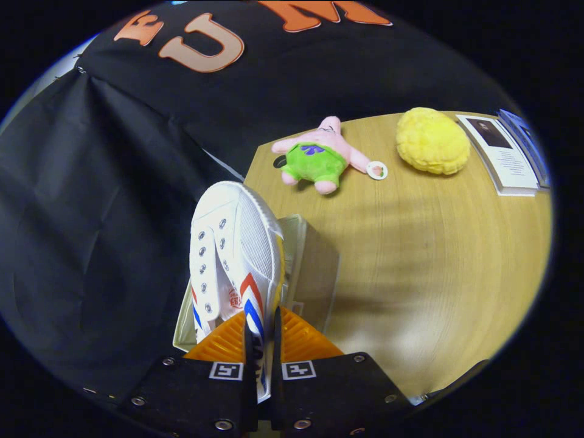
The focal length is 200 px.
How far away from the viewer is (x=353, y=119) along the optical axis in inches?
23.08

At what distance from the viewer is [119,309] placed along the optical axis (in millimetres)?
490

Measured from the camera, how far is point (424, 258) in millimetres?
270

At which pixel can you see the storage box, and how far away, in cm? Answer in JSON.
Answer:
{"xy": [309, 267], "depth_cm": 22.9}

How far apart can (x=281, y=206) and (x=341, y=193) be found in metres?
0.16

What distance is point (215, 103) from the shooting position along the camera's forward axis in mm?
616

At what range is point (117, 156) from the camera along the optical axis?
534mm

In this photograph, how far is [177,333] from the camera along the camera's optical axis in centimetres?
22.7

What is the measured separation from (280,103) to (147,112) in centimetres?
58.0

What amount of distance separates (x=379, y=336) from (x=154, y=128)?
104.9 cm

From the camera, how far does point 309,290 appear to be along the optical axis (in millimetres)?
227

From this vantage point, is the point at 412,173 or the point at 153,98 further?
the point at 153,98

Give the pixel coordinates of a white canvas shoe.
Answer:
[233, 243]

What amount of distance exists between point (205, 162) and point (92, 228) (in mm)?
622

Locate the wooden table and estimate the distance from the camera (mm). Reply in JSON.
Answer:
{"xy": [416, 267], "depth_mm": 271}

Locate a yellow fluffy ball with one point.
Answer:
[432,141]

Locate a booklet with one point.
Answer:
[504, 155]

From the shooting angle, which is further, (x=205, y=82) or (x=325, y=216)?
(x=205, y=82)

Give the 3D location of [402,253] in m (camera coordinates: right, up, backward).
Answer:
(0.188, -0.064, -0.296)

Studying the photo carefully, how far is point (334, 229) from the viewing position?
391 millimetres

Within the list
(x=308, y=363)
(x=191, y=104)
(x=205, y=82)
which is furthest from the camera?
(x=191, y=104)

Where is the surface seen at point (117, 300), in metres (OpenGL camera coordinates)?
(-0.680, -0.373, -0.496)
